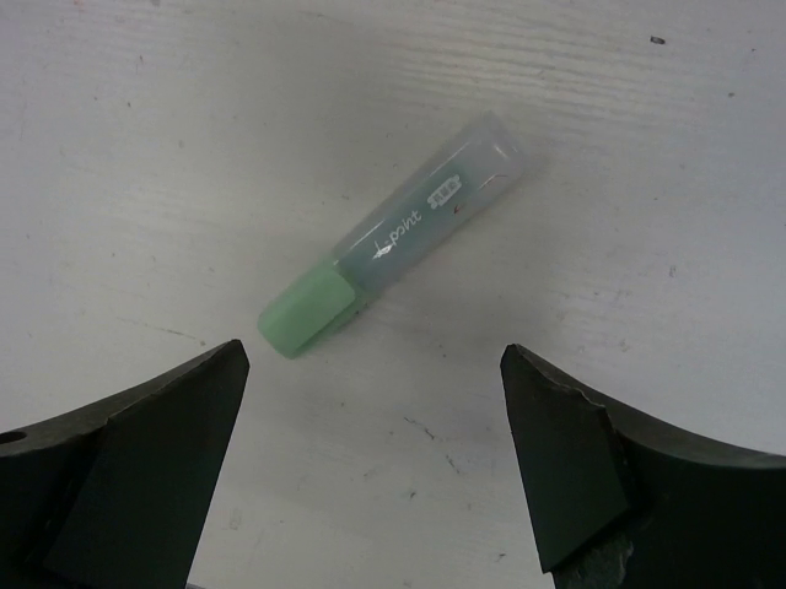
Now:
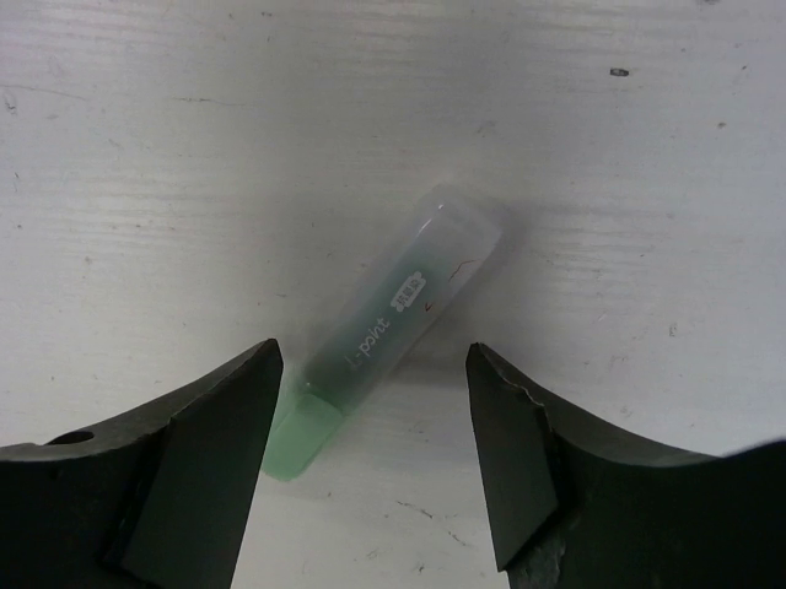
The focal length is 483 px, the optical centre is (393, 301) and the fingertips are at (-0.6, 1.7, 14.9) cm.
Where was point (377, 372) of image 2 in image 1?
[404, 266]
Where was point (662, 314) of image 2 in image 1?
[665, 255]
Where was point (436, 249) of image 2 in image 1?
[475, 160]
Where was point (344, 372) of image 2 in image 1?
[370, 256]
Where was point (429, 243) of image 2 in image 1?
[469, 156]
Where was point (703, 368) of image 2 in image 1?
[695, 311]
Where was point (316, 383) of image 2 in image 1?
[341, 262]
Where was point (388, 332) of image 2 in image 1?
[418, 226]
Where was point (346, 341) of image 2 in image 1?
[378, 228]
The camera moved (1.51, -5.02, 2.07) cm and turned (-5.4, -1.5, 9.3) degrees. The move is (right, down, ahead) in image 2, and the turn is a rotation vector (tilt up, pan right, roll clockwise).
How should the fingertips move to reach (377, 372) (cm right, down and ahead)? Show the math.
In image 1: (404, 266)
Lens distortion: small
Without the rotation = (404, 266) rotated by (5.4, 1.5, -9.3) degrees = (407, 218)
Disparity in y = 218 - 372 = -154 px
Pixels from centre = 218 - 301 = -83 px
Depth = (focal length · move down - pixels from centre · move ahead) / disparity = (483 · (-5.02) - (-83) · 2.07) / (-154) = (-2424.66 - (-171.81)) / (-154) = -2252.85 / (-154) = 14.6 cm
Right of the camera = (x - centre x) · depth / focal length = (377 - 393) · 14.6 / 483 = -0.5 cm
Down from the camera = (y - centre y) · depth / focal length = (372 - 301) · 14.6 / 483 = 2.1 cm
Offset = (right, down, depth) - fingertips = (-0.5, 2.1, 14.6) - (-0.6, 1.7, 14.9) = (0.1, 0.4, -0.3) cm
Would the fingertips close on that exact spot? yes
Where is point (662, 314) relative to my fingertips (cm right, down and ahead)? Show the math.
In image 1: (665, 255)
Lens distortion: small
Without the rotation = (665, 255) rotated by (5.4, 1.5, -9.3) degrees = (672, 161)
Disparity in y = 161 - 314 = -153 px
Pixels from centre = 161 - 301 = -140 px
Depth = (focal length · move down - pixels from centre · move ahead) / disparity = (483 · (-5.02) - (-140) · 2.07) / (-153) = (-2424.66 - (-289.8)) / (-153) = -2134.86 / (-153) = 14.0 cm
Right of the camera = (x - centre x) · depth / focal length = (662 - 393) · 14.0 / 483 = 7.8 cm
Down from the camera = (y - centre y) · depth / focal length = (314 - 301) · 14.0 / 483 = 0.4 cm
Offset = (right, down, depth) - fingertips = (7.8, 0.4, 14.0) - (-0.6, 1.7, 14.9) = (8.4, -1.3, -0.9) cm
Would the fingertips close on that exact spot? no
